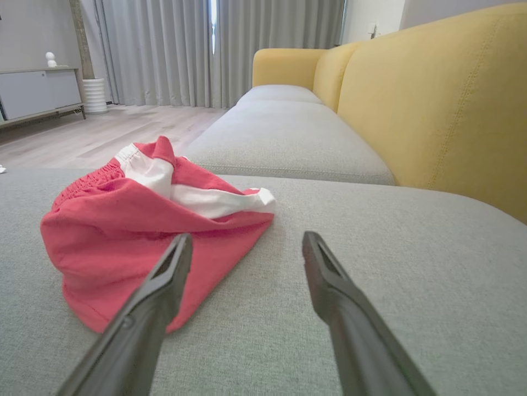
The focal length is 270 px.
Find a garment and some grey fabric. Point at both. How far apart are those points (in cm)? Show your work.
Garment: at (151, 198), depth ≈ 19.6 cm
Grey fabric: at (275, 138), depth ≈ 73.2 cm
Offset across the image ≈ 25.8 cm
Depth offset = 73.2 − 19.6 = 53.6 cm
Straight-line distance = √(offset across the image² + depth offset²) = √(25.8² + 53.6²) = 59.5 cm
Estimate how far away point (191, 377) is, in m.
0.174
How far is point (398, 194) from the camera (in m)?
0.430
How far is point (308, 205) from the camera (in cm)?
36.4
